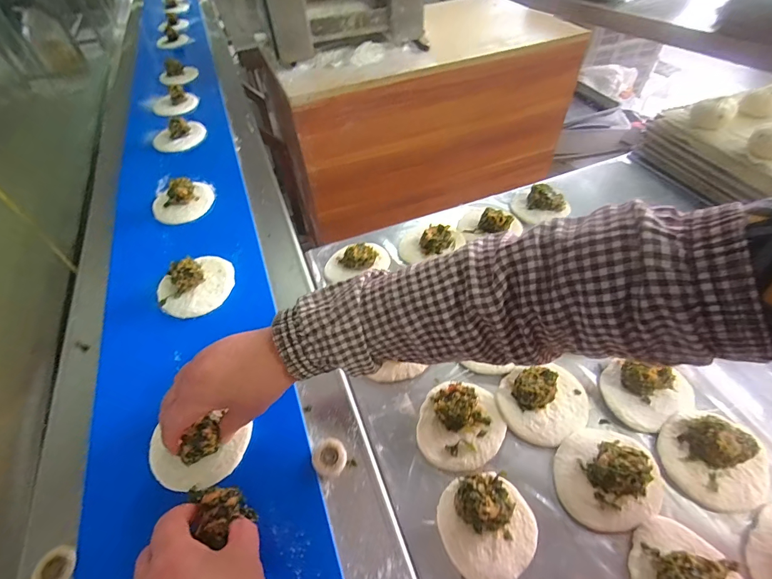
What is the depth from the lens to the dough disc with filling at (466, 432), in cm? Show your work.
Edges: (416, 427), (507, 427)
Real size across the view ≈ 9.5 cm
Apparent size = 507 − 416 = 91 px
Focal length ≈ 370 px
Distance = focal length × real size / apparent size = 370 × 9.5 / 91 = 38.6 cm
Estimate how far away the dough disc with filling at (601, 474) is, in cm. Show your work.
Edges: (553, 480), (663, 480)
Real size across the view ≈ 10.3 cm
Apparent size = 663 − 553 = 110 px
Distance = focal length × real size / apparent size = 370 × 10.3 / 110 = 34.6 cm
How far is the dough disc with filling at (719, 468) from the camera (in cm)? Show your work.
Edges: (660, 461), (768, 461)
Real size across the view ≈ 10.5 cm
Apparent size = 768 − 660 = 108 px
Distance = focal length × real size / apparent size = 370 × 10.5 / 108 = 36.0 cm
